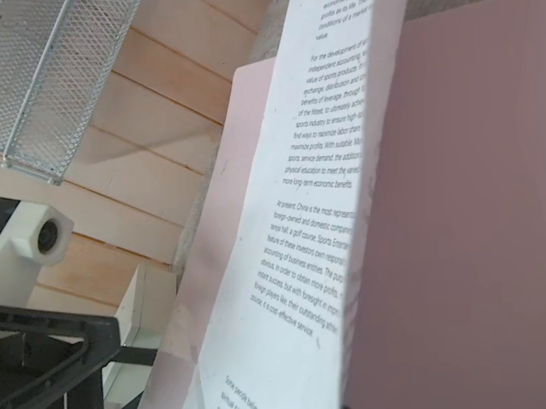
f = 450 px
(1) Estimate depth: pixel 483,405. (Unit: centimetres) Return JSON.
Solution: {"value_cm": 12.2}
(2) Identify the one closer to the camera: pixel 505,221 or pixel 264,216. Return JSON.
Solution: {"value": "pixel 505,221"}
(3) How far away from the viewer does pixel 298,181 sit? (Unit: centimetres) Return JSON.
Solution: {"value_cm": 14.4}
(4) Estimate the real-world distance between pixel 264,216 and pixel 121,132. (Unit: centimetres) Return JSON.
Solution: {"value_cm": 45.3}
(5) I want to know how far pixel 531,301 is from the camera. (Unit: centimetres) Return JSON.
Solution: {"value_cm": 11.8}
